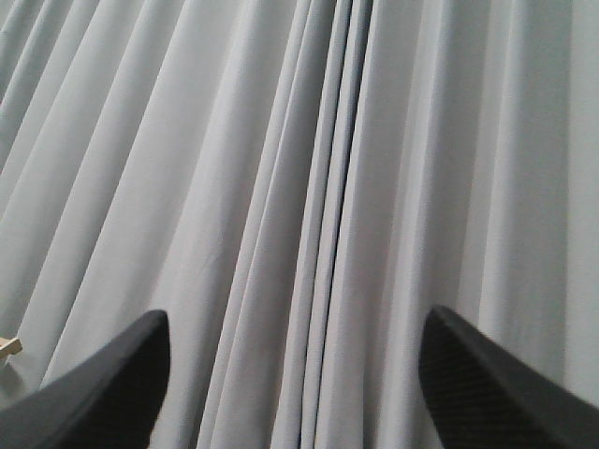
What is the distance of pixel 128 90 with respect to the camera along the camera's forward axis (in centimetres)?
97.9

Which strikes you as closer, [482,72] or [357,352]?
[357,352]

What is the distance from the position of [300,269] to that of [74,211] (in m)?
0.515

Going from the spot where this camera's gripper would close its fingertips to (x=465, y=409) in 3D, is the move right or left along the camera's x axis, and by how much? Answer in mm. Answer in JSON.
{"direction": "right", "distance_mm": 31}

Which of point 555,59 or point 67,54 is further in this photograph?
point 67,54

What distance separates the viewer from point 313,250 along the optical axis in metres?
0.693

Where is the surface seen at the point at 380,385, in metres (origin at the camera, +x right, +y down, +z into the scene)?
(0.106, 0.236, 0.634)

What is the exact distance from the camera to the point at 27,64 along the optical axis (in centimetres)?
111.7

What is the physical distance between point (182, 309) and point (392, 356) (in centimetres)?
35.4

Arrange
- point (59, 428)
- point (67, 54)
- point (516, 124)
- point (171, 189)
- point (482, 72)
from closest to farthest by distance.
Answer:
point (59, 428), point (516, 124), point (482, 72), point (171, 189), point (67, 54)

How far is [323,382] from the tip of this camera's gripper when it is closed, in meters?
0.549

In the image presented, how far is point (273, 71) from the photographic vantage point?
0.879 metres

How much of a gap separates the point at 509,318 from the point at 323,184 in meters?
0.317

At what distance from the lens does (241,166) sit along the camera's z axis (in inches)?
32.40

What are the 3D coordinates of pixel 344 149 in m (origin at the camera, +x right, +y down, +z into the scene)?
(0.065, -0.101, 0.708)

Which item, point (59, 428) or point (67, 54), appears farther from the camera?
point (67, 54)

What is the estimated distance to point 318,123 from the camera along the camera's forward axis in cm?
74.0

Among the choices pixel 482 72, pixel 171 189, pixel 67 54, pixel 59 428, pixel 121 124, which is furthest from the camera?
pixel 67 54

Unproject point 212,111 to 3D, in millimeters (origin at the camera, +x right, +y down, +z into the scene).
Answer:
(-183, -209, 932)

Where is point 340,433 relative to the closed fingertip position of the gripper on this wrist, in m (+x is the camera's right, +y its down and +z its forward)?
(0.048, 0.253, 0.483)

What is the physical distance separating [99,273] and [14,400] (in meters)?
0.277

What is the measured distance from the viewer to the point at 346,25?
0.769 meters

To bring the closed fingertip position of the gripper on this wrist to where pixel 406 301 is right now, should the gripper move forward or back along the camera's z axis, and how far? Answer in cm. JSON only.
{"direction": "forward", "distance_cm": 49.4}

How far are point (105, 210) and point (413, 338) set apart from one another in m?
0.659

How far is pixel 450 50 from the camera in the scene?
68.5 centimetres

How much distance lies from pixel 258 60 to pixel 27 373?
72.7 cm

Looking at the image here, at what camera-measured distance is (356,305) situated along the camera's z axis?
0.654 m
